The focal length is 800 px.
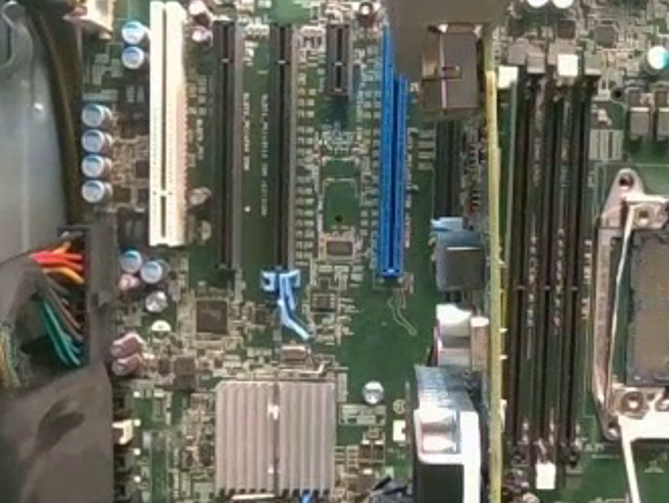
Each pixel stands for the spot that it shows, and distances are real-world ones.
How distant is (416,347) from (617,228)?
0.088 meters

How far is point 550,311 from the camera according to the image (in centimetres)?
29.3

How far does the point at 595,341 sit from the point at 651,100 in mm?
93

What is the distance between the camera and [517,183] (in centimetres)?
29.1

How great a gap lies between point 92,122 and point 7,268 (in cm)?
7.1

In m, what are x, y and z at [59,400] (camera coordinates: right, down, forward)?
(-0.082, 0.045, 0.248)

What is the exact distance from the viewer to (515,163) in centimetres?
28.9

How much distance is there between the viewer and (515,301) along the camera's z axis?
0.293 m

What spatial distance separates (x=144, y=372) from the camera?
1.016ft

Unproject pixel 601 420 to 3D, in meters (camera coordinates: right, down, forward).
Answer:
(0.102, 0.065, 0.295)

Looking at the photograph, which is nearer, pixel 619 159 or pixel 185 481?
pixel 619 159

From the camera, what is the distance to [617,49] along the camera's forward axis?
0.288 m

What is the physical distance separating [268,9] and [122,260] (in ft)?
0.350

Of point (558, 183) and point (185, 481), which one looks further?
point (185, 481)

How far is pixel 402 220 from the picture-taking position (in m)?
0.296

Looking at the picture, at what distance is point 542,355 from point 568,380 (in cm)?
1.4

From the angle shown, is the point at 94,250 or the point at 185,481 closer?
the point at 94,250

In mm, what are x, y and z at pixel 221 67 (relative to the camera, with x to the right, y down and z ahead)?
(-40, -66, 296)

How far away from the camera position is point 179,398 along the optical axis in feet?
1.015

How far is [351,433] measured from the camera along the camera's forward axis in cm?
30.5

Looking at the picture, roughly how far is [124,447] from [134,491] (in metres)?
0.018
